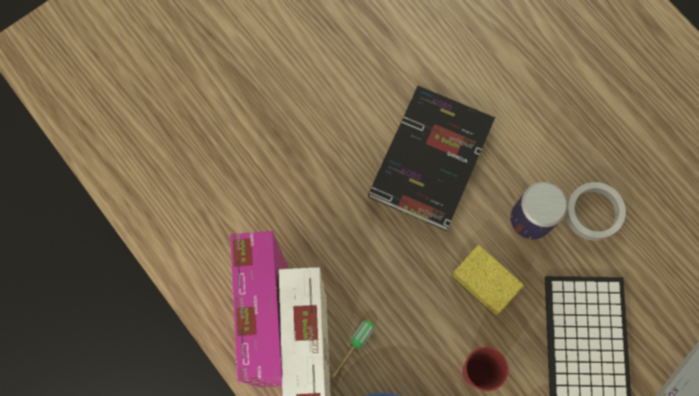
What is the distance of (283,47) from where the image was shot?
1.535 metres

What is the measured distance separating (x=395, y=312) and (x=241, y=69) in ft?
1.685

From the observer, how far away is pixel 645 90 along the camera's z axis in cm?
151.2

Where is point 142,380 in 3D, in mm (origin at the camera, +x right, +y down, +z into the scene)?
(-488, 430, 1989)

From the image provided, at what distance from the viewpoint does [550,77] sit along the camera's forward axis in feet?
4.984

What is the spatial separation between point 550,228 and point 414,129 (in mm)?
289

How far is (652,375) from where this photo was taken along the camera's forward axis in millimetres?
1388

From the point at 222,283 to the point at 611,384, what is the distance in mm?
661

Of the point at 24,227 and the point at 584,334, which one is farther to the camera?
the point at 24,227

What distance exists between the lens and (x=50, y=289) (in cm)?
204.3

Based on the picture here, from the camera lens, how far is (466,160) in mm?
1453

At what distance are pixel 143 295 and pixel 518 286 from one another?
1018 mm

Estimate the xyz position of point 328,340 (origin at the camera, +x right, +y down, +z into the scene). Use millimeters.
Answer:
(-35, 236, 1404)

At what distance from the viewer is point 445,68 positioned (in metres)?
1.524

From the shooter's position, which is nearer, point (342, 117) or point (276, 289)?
point (276, 289)

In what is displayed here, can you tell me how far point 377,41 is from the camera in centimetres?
153.7

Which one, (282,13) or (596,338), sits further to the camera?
(282,13)
